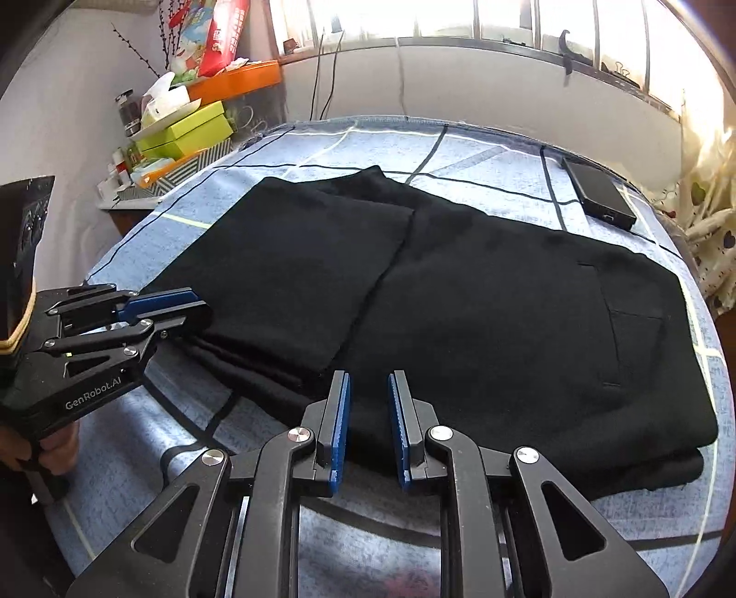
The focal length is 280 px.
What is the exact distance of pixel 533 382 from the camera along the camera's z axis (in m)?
0.12

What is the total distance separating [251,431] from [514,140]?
490 millimetres

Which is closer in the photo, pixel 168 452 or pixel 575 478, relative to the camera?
pixel 575 478

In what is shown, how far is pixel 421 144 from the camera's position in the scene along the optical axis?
14.11 inches

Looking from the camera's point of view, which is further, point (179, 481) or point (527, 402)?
point (527, 402)

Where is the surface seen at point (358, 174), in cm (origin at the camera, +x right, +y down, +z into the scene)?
(-0.7, -13.2, 25.8)

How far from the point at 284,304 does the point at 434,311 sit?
3.53 inches

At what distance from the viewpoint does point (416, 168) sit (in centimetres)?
30.5

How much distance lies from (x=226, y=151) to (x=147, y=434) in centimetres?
64.8

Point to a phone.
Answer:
(598, 189)

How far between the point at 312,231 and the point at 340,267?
54 millimetres

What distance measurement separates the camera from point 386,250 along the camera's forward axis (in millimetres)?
197

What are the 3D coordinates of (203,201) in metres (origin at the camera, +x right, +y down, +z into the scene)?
(-0.221, -0.146, 0.321)

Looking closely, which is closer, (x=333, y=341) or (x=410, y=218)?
(x=333, y=341)

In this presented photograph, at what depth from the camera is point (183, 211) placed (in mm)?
313

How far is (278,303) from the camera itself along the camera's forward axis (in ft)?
0.57

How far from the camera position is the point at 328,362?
0.443 ft

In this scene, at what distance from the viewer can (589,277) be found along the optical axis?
0.497ft
